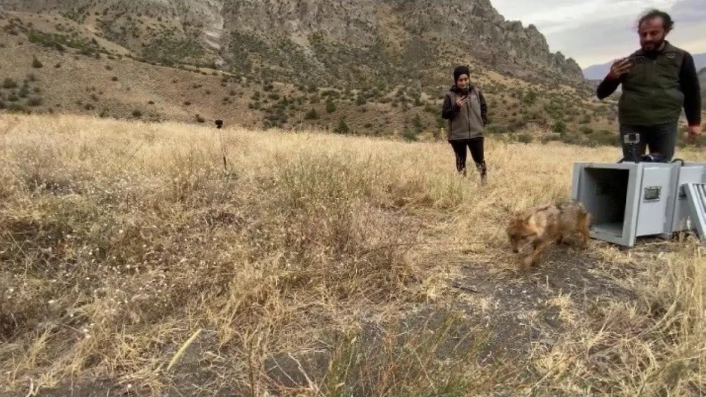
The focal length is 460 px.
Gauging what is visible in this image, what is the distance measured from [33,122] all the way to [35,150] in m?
4.39

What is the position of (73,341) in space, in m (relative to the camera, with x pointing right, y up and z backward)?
(-1.22, -0.62, -1.99)

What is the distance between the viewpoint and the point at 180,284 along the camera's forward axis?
7.50 ft

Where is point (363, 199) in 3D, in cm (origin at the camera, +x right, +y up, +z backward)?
(8, -1, -366)

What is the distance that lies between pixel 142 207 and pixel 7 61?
105 feet

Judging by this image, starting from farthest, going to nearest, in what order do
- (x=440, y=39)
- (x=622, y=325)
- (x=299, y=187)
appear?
(x=440, y=39) > (x=299, y=187) > (x=622, y=325)

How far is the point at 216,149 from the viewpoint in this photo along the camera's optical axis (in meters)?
5.93

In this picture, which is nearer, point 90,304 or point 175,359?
point 175,359

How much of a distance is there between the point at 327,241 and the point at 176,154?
2.72 meters

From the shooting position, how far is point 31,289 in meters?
2.23

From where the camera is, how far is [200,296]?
87.5 inches

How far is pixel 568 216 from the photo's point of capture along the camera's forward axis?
2.96m

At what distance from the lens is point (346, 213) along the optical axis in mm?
2898

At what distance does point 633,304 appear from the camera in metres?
2.26

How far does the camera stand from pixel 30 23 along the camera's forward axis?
36.7 metres

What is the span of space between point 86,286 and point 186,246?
0.54 meters

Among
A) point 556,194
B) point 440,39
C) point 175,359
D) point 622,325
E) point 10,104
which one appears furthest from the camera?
point 440,39

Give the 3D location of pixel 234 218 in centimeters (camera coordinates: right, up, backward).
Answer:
(-83, -14, -320)

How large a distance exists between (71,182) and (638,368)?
3967mm

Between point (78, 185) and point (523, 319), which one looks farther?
point (78, 185)

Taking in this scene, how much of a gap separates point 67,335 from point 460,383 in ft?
5.57

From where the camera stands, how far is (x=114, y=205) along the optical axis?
3.00 m
